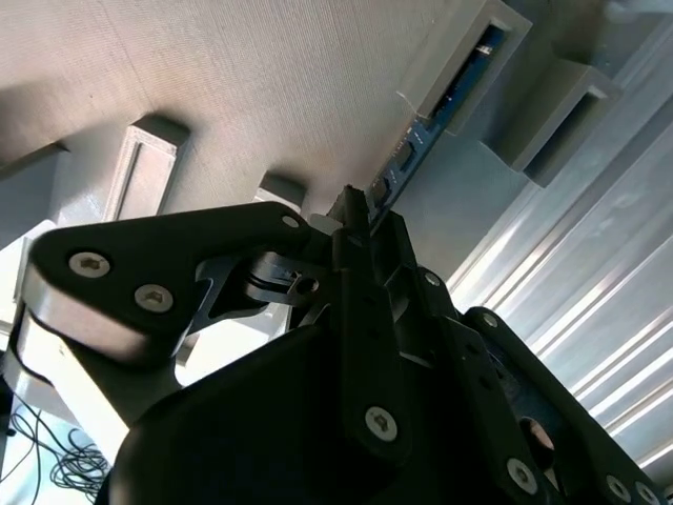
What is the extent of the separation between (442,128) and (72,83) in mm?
126

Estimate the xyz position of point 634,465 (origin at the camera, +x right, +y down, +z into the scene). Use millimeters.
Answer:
(66, 48, 91)

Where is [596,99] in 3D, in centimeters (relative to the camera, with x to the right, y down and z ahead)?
(7.7, -4.4, 12.1)

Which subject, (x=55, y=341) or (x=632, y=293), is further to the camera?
(x=632, y=293)

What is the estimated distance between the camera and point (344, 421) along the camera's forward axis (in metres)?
0.063

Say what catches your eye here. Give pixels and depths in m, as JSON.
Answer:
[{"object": "slotted holder block", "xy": [495, 42], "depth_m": 0.112}]

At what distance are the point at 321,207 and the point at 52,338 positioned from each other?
10.9 centimetres

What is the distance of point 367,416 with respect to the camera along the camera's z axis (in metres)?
0.066

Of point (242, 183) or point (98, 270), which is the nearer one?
point (98, 270)

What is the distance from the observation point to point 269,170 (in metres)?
0.157

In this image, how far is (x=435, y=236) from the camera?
0.172m

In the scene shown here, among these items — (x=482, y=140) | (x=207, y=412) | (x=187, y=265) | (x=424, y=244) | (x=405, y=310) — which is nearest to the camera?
(x=207, y=412)

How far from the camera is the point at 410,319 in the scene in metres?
0.114

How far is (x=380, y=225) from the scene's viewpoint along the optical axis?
151 millimetres

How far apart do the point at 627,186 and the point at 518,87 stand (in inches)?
2.61

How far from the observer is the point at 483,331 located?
0.117 m

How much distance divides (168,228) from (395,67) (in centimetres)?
9.2

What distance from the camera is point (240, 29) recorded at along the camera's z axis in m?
0.133
